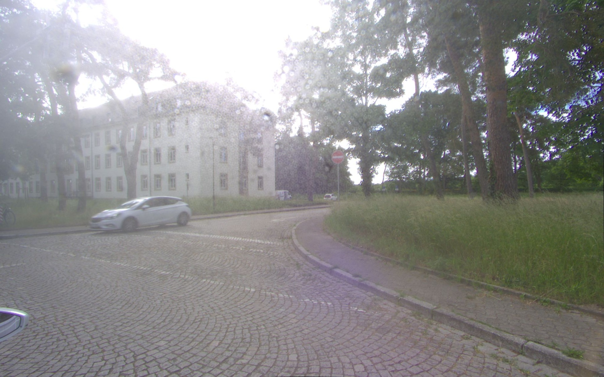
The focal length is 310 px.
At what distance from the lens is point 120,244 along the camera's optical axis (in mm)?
9541

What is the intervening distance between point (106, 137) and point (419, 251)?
54.9 m

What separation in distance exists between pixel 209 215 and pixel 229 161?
2389 centimetres

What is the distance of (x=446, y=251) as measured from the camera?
6036mm

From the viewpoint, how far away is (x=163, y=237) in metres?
10.8

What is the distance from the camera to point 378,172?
17.3 meters

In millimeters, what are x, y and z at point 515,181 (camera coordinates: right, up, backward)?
(6588, 385, -9529)

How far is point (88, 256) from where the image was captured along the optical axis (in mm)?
7748

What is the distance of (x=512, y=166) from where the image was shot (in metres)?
9.52

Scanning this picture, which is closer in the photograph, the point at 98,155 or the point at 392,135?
the point at 392,135

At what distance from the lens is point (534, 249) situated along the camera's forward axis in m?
4.84

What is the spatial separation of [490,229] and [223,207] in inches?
812

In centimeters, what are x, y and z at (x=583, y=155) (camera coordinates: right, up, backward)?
(1280, 171, -1406)

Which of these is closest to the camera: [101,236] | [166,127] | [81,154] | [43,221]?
[101,236]

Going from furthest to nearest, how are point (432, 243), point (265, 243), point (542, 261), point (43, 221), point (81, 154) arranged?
point (81, 154)
point (43, 221)
point (265, 243)
point (432, 243)
point (542, 261)

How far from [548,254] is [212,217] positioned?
18.0 meters

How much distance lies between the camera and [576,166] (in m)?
14.2

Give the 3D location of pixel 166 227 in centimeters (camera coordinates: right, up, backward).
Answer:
(-642, -149, -1456)

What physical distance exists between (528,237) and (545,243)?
1.24ft

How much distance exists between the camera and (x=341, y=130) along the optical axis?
17934mm

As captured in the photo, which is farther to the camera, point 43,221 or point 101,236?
point 43,221

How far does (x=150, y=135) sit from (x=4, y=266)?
41.0 m

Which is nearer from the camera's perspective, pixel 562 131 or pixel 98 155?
pixel 562 131
